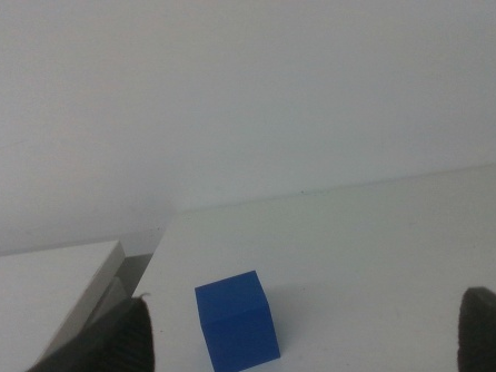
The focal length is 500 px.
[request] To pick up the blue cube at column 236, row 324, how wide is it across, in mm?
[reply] Approximately 48 mm
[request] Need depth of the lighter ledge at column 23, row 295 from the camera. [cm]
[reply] Approximately 54.0 cm
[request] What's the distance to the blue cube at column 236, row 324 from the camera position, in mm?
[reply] Approximately 359 mm
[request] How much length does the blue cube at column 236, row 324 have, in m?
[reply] Approximately 0.069 m
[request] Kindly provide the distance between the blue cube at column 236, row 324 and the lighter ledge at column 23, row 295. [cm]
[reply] Approximately 30.7 cm
